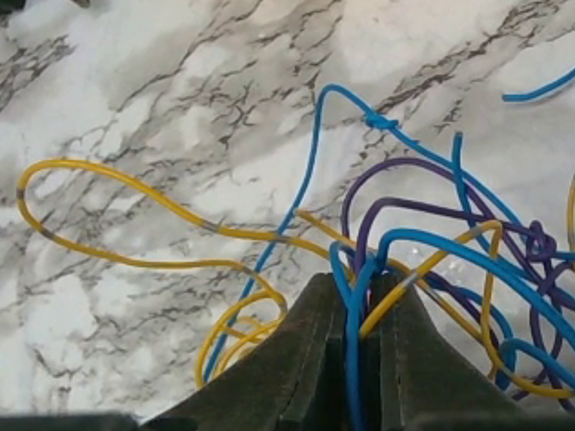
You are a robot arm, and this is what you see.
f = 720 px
Prompt: how far apart pixel <166, 202> and pixel <286, 368>
Use centimetres. Leave out the unit.
Response: 19.3

Prompt: Is pixel <535, 182> in excess of 15 centimetres from the lens?
Response: yep

Prompt: Depth-wise, pixel <166, 202> or pixel <286, 368>: which comes first?
Response: pixel <286, 368>

